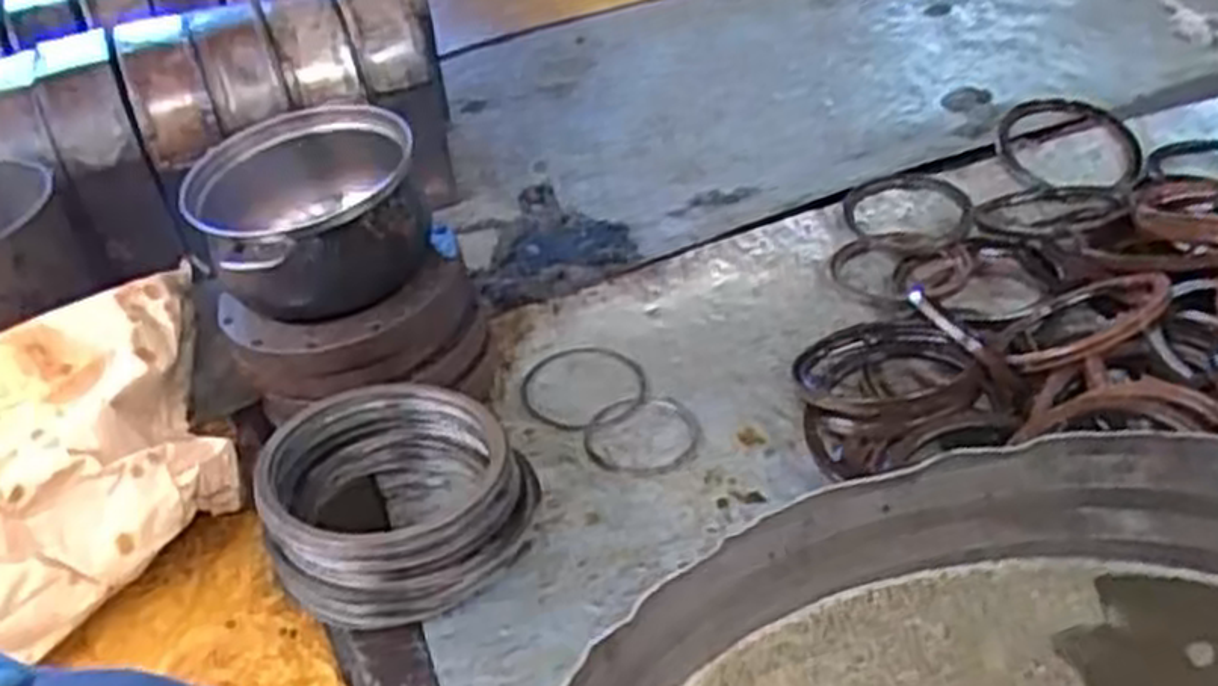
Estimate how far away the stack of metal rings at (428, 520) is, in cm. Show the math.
Edge pixels: (252, 497), (540, 497)
Actual size ≈ 25.7 cm
Size in pixels = 540 - 252 = 288 px
Focal length ≈ 1120 px
Distance = focal length × actual size / size in pixels = 1120 × 25.7 / 288 = 99.9 cm
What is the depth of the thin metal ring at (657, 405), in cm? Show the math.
Edge pixels: (591, 462), (693, 414)
Actual size ≈ 11.4 cm
Size in pixels = √((693 - 591)² + (462 - 414)²) = 113 px
Distance = focal length × actual size / size in pixels = 1120 × 11.4 / 113 = 113.0 cm
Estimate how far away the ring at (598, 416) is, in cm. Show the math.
Edge pixels: (520, 401), (645, 374)
Actual size ≈ 13.7 cm
Size in pixels = √((645 - 520)² + (401 - 374)²) = 128 px
Distance = focal length × actual size / size in pixels = 1120 × 13.7 / 128 = 119.9 cm
